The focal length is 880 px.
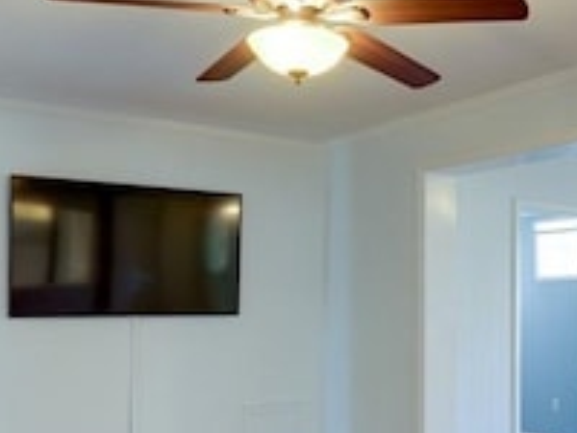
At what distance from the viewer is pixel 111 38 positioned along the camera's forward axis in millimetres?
3831

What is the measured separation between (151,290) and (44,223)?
66 cm

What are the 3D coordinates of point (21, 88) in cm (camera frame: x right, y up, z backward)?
(-127, 61, -474)

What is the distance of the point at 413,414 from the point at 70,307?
198 centimetres

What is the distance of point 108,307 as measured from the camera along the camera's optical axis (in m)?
5.10

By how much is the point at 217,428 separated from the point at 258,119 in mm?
1879

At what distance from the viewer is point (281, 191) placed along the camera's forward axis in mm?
5802

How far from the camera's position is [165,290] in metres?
5.26

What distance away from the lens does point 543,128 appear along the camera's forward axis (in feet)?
13.4

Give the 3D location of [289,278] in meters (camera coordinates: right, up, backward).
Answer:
(0.03, -0.41, -5.77)

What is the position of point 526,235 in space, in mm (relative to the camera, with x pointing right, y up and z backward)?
(2419, -183, -8674)

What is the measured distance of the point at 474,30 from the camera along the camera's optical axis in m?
3.44

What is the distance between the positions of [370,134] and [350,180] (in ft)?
1.23

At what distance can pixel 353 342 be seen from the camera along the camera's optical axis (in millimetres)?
5624

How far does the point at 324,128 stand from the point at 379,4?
9.95ft

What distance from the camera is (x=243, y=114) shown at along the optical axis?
514 centimetres

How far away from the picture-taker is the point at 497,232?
18.5ft

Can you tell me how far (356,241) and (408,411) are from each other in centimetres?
118
